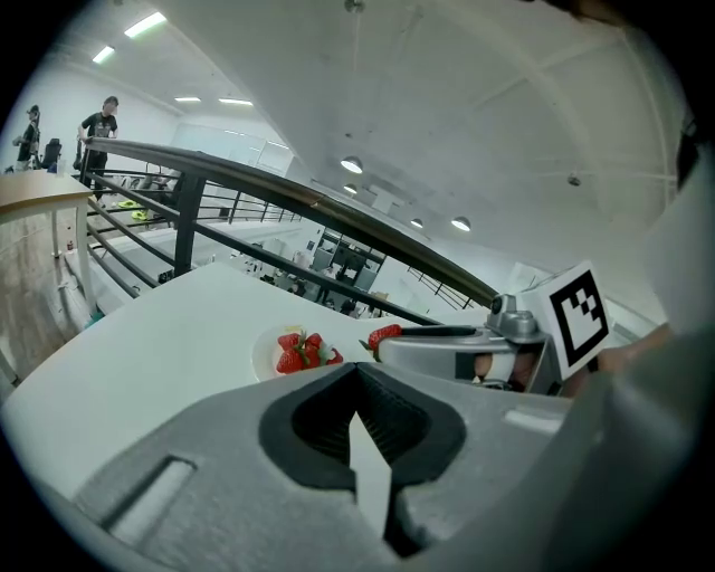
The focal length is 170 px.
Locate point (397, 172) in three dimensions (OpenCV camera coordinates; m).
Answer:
(1.347, -3.536, 4.827)

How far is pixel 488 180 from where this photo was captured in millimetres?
3071

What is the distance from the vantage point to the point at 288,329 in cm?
26.0

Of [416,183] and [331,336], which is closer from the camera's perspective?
[331,336]

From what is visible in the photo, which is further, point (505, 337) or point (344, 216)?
point (344, 216)

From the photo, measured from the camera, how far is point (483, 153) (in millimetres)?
2482

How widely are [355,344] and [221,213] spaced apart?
4.173 meters

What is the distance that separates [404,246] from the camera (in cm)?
48.0

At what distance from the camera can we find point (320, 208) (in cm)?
43.2

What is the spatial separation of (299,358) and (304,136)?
4.993m

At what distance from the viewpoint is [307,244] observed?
7.743 metres

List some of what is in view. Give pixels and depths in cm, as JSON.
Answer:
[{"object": "dark railing", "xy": [278, 197], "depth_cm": 41.3}]

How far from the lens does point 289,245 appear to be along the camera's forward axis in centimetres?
768.8

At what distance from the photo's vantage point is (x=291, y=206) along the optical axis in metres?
0.430

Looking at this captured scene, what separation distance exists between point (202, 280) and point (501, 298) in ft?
1.554

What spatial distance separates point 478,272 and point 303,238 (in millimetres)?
7251

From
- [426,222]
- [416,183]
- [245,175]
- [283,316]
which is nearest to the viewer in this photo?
[283,316]

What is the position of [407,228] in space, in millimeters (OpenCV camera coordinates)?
(2493, -2572, 7749)
